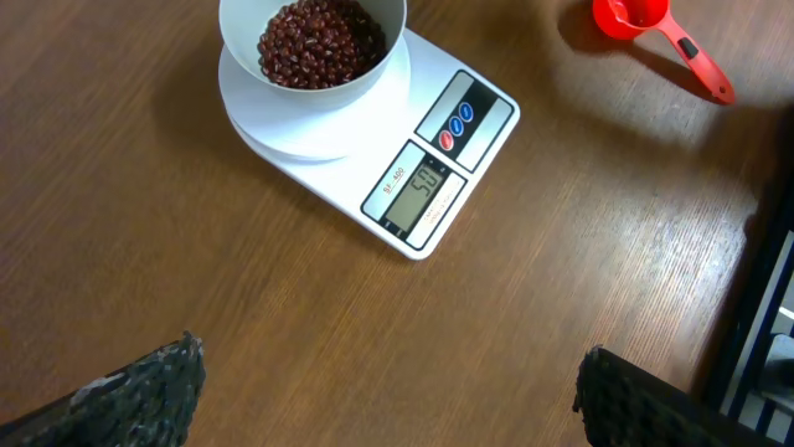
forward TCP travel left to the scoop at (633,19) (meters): 0.325
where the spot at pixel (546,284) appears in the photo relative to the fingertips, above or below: above
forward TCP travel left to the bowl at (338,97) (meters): 0.201
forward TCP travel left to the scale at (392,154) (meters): 0.226
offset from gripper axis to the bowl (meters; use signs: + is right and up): -0.039, 0.031
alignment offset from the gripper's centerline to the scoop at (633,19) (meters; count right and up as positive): 0.208, 0.080
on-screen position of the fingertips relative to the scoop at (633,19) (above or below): below
